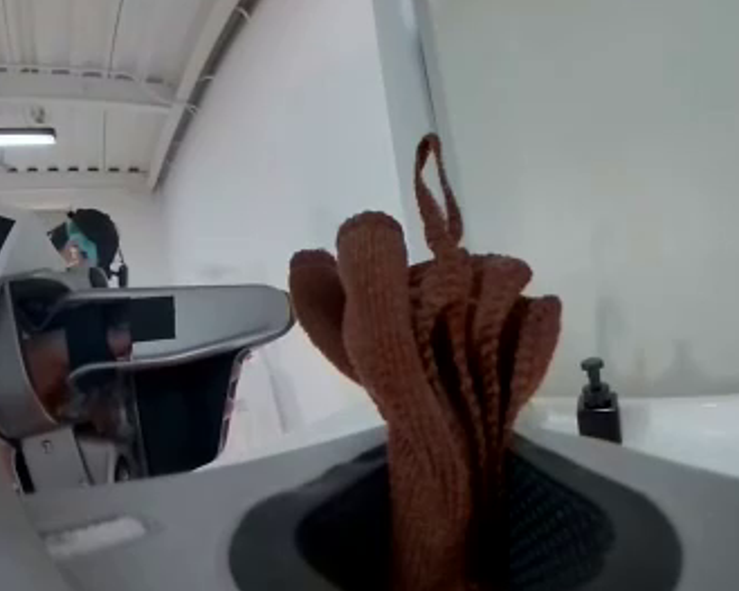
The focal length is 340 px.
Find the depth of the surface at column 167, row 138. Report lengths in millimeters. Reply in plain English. Its depth is about 2878 millimeters.
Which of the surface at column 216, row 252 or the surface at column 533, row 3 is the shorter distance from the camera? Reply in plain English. Pretty sure it's the surface at column 533, row 3.
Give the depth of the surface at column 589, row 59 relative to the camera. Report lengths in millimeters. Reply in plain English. I'd estimate 541 millimeters.
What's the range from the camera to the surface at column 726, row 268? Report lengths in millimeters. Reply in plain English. It's roughly 410 millimeters from the lens.
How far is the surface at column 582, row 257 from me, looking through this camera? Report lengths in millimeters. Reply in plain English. 638 millimeters from the camera.
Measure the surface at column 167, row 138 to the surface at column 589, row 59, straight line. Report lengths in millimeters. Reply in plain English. It comes to 3466 millimeters.
